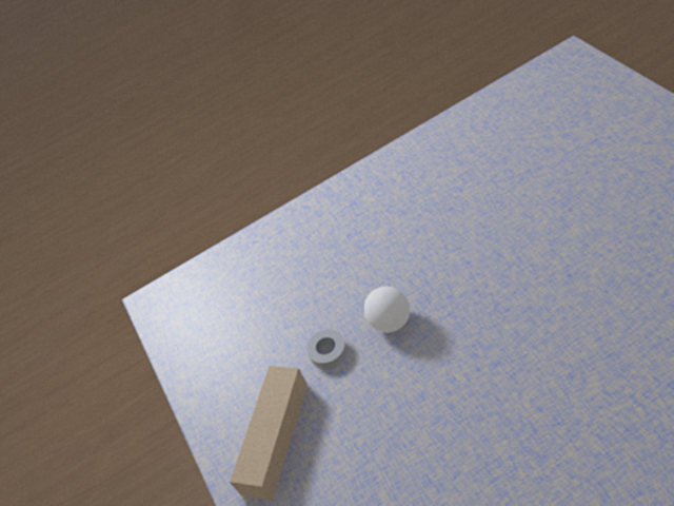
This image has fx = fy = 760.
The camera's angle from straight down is 43°.
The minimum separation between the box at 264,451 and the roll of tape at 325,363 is 0.031 m.
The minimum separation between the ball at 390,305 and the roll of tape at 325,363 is 0.045 m.
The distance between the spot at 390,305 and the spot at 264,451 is 0.277 m.
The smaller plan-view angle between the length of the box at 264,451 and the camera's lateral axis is 76°.
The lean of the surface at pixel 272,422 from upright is 90°.
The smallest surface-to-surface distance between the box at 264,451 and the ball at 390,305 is 0.126 m.
